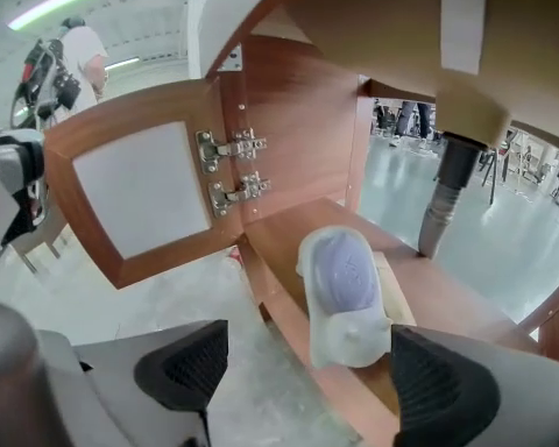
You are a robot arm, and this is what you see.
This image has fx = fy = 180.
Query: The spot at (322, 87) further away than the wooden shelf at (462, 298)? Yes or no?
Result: yes
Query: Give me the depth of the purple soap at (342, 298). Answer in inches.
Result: ~6 inches
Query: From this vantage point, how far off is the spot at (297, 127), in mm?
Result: ~325 millimetres
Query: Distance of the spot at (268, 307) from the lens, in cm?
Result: ~54 centimetres
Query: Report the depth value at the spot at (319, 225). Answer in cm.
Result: ~35 centimetres
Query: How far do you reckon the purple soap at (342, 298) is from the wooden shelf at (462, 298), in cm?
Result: ~22 centimetres
